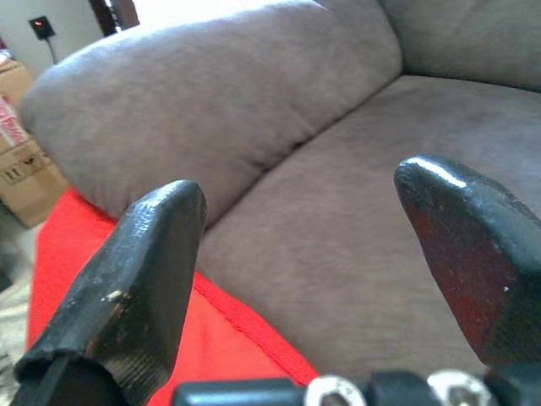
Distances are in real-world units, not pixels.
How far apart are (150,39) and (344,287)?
0.348 metres

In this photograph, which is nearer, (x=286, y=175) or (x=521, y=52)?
(x=286, y=175)

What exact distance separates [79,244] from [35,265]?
6.6cm

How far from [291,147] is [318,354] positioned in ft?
0.809

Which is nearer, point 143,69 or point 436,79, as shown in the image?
point 143,69

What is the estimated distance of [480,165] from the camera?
0.363 m

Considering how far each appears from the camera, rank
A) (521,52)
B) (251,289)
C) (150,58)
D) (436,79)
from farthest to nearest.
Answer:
(436,79)
(521,52)
(150,58)
(251,289)

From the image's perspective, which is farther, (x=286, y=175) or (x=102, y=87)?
(x=286, y=175)

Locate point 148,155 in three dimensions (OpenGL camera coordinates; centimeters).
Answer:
(-11.5, 4.3, -33.2)

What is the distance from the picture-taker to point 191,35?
1.341ft

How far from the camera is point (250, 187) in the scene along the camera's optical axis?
1.329ft

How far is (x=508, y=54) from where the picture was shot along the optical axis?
1.631 ft

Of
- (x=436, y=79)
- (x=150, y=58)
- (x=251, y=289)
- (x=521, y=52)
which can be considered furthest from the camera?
(x=436, y=79)

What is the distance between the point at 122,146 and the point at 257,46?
0.210 metres

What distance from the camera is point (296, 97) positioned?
1.419 feet

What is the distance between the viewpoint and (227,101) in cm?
38.0

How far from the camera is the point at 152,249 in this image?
0.065 meters

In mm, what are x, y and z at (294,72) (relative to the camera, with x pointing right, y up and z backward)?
(35, 163, -438)

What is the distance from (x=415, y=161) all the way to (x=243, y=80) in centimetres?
33.6

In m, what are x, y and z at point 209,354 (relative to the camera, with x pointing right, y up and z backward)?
(-0.042, -0.114, -0.249)

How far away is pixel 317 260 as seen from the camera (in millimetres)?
323

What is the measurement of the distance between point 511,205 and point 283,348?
8.54 inches

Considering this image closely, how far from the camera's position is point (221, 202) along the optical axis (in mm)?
376
